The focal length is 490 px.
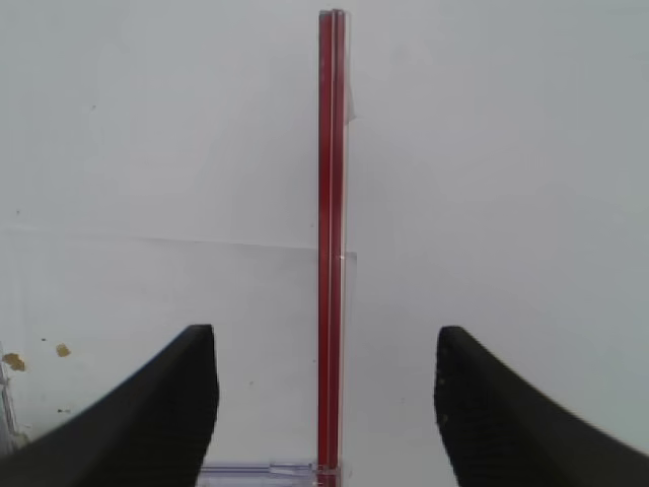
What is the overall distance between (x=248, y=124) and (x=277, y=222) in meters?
0.045

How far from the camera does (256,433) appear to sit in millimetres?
252

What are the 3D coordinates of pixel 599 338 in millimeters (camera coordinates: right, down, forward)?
(130, 52, 238)

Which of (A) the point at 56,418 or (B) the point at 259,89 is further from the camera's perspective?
(A) the point at 56,418

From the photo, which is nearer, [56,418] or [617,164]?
[617,164]

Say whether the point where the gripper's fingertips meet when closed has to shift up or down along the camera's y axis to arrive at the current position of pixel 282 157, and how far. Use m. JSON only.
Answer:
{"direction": "up", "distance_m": 0.063}

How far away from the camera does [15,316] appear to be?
23.4cm

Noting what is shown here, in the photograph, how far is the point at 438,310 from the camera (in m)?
0.234

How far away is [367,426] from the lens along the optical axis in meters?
0.251

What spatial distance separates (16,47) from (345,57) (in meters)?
0.133

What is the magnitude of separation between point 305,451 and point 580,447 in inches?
8.21

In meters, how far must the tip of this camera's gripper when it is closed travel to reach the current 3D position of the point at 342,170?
0.113

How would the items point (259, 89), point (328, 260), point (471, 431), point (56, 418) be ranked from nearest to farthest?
point (471, 431)
point (259, 89)
point (328, 260)
point (56, 418)

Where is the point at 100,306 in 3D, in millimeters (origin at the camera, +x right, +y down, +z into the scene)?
(-106, 37, 233)

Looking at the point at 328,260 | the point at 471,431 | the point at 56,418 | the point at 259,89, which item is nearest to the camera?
the point at 471,431

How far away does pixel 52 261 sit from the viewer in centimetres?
22.6

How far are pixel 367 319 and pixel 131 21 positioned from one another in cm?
16.3

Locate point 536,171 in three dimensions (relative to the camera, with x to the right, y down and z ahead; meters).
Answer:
(0.091, -0.024, 0.216)

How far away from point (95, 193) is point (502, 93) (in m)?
0.179

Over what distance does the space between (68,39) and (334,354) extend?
0.179 metres

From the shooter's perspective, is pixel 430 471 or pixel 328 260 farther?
pixel 430 471

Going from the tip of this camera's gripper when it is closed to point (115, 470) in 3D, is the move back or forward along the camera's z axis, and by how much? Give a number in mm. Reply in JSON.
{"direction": "back", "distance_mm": 52}

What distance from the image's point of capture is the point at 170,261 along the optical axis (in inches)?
8.92

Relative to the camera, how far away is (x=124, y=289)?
230 millimetres

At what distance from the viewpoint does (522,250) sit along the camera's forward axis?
22.6 cm

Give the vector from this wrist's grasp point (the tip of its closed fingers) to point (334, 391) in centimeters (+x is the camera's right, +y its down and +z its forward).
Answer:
(0.4, 4.8, 12.6)

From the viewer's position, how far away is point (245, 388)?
9.63 inches
